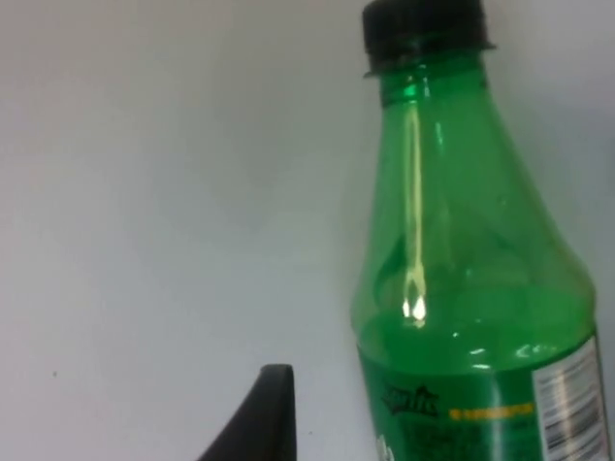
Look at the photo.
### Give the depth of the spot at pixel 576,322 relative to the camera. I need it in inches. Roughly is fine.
6 inches

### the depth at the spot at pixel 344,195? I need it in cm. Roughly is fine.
18 centimetres

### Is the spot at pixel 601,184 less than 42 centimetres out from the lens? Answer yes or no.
yes

